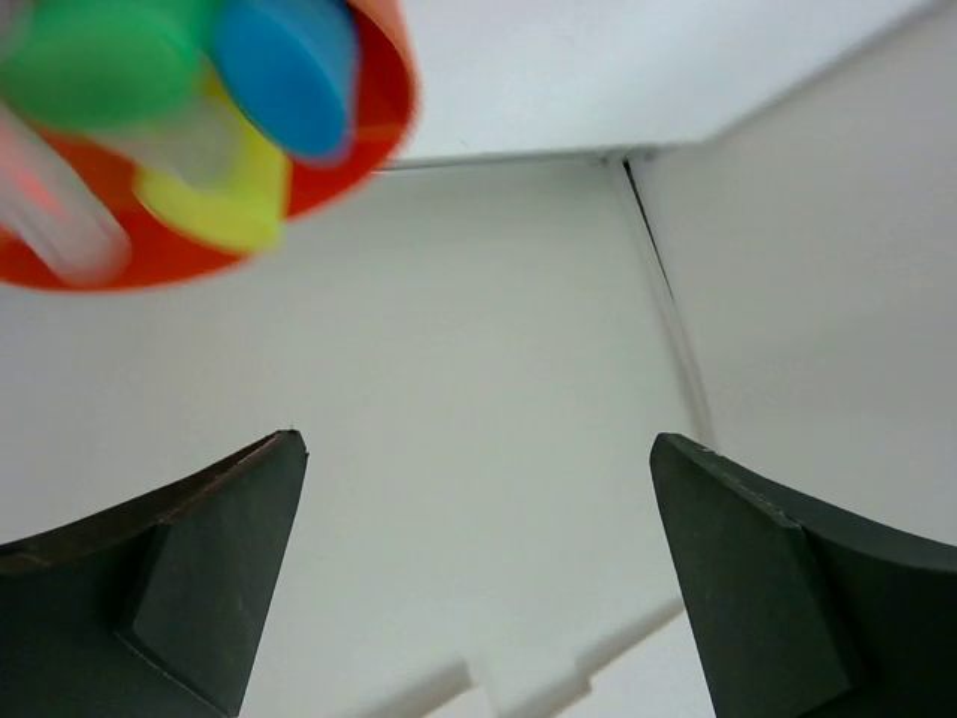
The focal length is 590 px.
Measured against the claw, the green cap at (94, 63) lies left.
